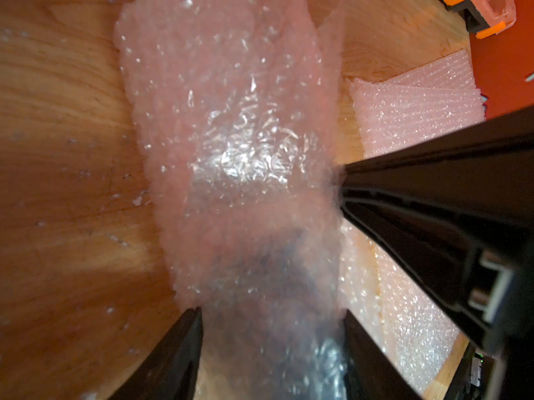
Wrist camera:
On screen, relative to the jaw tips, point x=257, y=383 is lower.
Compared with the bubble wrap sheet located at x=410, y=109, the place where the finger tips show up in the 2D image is lower.
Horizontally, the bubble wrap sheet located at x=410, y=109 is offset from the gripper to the right.
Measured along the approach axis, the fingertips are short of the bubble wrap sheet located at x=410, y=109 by 203 millimetres.
